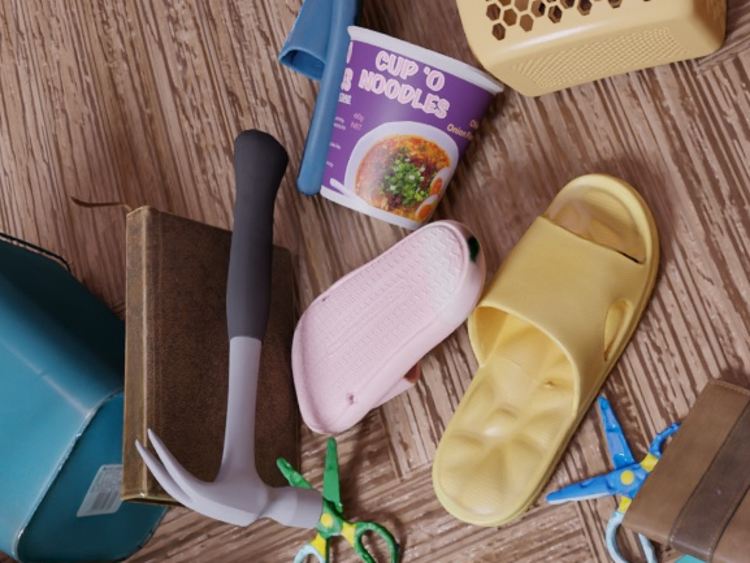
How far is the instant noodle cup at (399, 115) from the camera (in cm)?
88.0
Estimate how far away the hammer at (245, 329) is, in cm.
85.9
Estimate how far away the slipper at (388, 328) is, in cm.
85.6
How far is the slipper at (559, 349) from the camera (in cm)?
81.7
